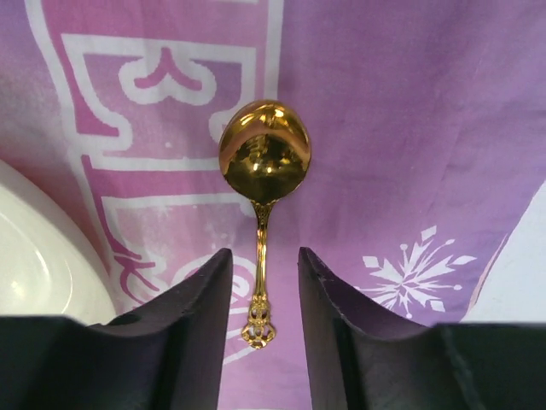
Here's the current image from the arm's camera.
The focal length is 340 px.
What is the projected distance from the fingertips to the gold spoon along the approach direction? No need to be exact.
Around 1 centimetre forward.
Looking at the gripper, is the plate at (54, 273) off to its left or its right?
Left, as far as I can tell.
